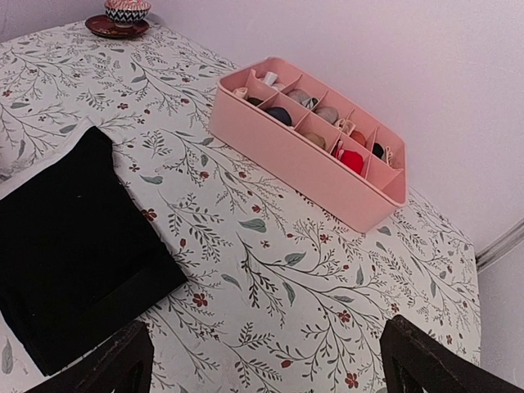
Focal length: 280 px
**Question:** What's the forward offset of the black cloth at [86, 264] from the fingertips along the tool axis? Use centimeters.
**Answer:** 9.6 cm

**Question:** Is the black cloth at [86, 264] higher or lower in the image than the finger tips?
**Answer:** Higher

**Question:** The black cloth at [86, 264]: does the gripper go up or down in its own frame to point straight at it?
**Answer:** Down

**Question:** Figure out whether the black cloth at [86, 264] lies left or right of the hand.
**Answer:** Left

